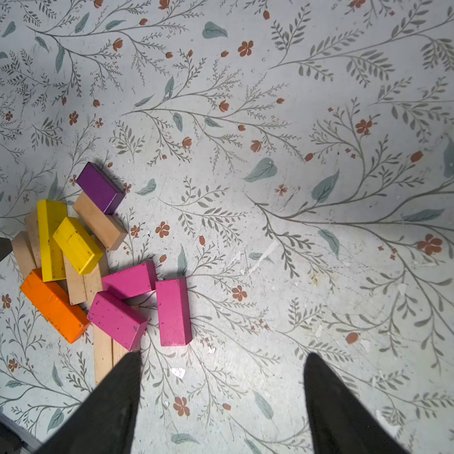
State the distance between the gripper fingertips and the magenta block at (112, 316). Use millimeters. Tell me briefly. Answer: I'd put it at 203mm.
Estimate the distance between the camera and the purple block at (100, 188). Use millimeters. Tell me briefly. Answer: Roughly 298mm from the viewpoint.
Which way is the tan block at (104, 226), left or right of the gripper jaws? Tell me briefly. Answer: Left!
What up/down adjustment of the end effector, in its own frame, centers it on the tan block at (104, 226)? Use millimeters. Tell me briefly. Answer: The gripper should go 46mm down.
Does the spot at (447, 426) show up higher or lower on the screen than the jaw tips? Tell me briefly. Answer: The spot at (447, 426) is lower in the picture.
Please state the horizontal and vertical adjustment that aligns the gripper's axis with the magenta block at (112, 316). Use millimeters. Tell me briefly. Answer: Move the gripper 114mm left and 107mm down.
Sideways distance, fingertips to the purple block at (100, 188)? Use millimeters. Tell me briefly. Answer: Probably 146mm left.
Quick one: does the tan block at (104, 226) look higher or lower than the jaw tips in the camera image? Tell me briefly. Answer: The tan block at (104, 226) is higher in the camera image.
